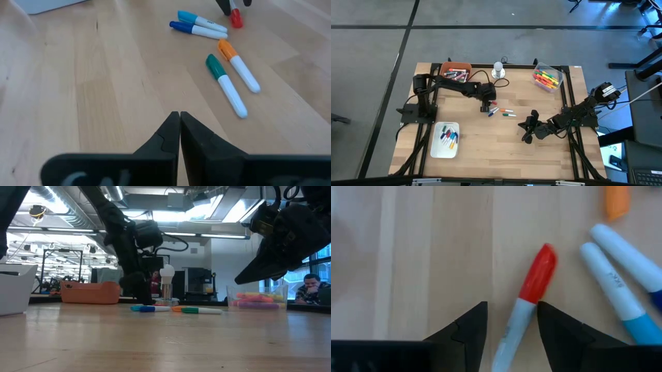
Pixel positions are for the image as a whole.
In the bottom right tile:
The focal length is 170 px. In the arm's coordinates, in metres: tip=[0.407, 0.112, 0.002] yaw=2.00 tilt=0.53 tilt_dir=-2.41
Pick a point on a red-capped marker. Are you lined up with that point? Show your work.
Red-capped marker: pixel (530, 298)
Going straight down, the gripper lands at: (513, 310)
Offset right in the picture ≈ 0.011 m
Offset up in the picture ≈ 0.007 m
Picture right, in the arm's axes = (cos(yaw), sin(yaw)) = (cos(2.00), sin(2.00)) = (-0.416, 0.909)
Picture up, in the arm's axes = (-sin(yaw), cos(yaw)) = (-0.909, -0.416)
Move = offset right · picture right + offset up · picture up = 0.011 · (-0.416, 0.909) + 0.007 · (-0.909, -0.416) = (-0.011, 0.007) m
Target = tip + move = (0.407, 0.112) + (-0.011, 0.007) = (0.396, 0.119) m
Length of the move = √((-0.011)² + 0.007²) = 0.013 m
Lined up (within 0.02 m)? 0.013 < 0.02, so yes
